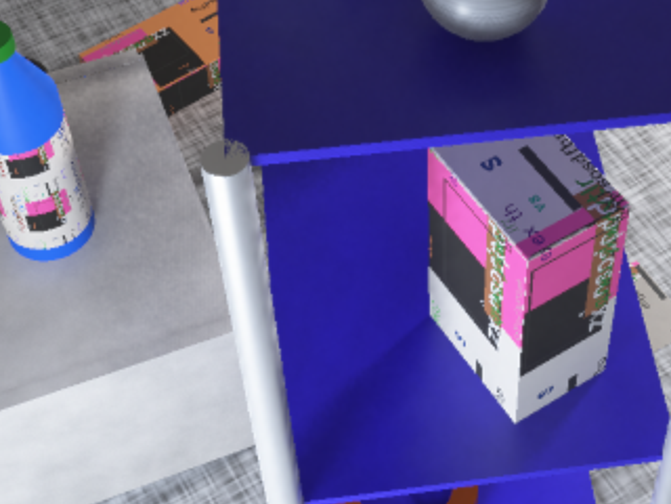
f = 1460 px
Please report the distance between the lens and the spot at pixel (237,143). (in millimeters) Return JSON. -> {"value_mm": 601}
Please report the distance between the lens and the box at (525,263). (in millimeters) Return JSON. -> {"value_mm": 733}
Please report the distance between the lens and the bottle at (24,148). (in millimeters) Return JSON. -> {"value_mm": 1027}
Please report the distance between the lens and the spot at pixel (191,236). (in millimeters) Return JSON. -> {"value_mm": 1135}
